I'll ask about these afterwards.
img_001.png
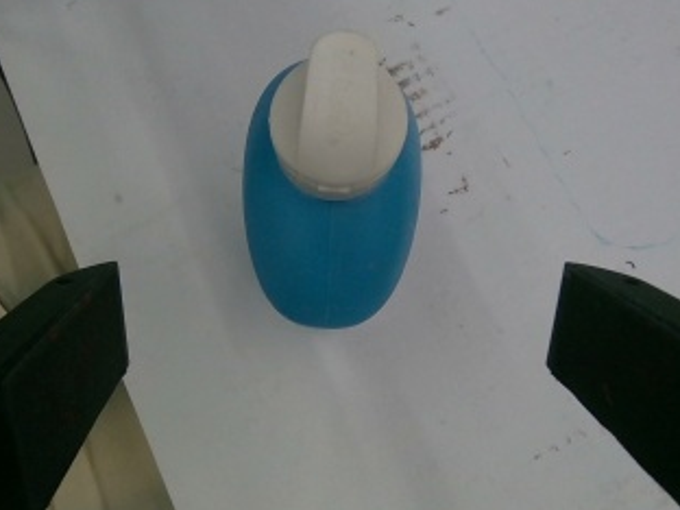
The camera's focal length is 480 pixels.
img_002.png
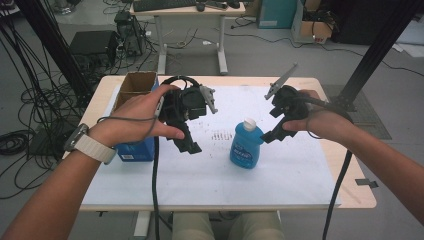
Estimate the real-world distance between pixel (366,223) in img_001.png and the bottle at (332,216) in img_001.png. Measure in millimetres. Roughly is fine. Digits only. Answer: 10
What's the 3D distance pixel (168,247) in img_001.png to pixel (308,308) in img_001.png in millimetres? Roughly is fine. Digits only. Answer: 181
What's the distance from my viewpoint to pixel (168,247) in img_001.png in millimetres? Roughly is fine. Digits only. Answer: 294
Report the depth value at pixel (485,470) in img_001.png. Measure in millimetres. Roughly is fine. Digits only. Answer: 287
